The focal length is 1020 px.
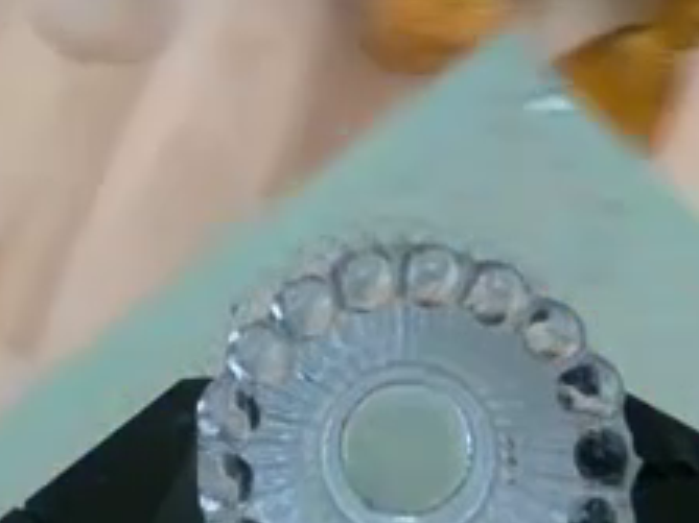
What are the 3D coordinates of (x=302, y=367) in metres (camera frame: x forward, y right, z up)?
(0.089, -0.004, -0.009)

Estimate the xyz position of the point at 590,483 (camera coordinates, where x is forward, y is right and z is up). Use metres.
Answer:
(0.086, 0.020, -0.019)

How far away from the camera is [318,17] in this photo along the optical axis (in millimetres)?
528

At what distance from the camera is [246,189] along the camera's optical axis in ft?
1.546

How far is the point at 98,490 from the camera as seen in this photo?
7.7 cm

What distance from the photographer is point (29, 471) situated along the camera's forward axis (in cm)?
24.3

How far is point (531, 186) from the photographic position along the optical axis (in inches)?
12.49

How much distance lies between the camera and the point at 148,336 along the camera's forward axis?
0.265 meters

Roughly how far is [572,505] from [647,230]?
24.7cm

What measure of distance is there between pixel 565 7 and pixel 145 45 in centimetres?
24.0

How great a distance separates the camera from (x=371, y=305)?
9.0cm

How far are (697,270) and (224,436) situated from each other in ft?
0.847

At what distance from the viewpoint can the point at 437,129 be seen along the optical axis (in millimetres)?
318

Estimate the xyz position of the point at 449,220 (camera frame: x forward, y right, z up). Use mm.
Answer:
(304, 29, 12)

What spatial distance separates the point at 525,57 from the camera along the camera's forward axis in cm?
33.9

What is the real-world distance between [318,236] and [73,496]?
216 millimetres
